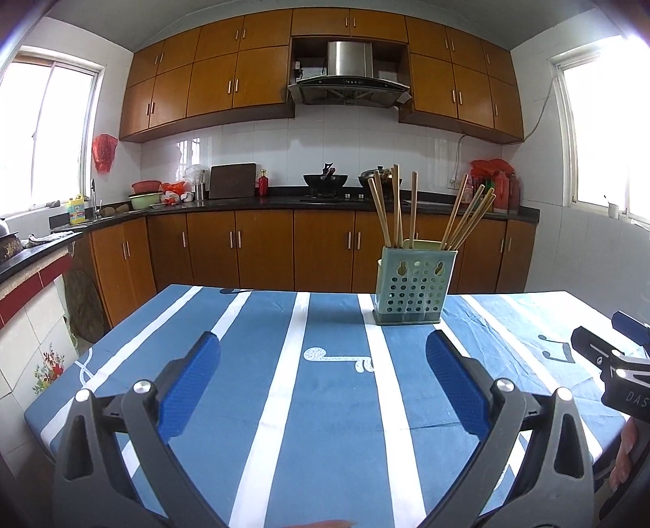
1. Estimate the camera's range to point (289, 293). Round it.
0.6 metres.
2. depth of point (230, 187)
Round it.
1.9 metres.
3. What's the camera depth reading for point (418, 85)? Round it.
1.4 metres.
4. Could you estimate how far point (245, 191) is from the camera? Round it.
2.0 metres.
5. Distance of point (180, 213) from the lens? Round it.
1.5 metres.
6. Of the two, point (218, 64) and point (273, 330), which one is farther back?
Point (218, 64).
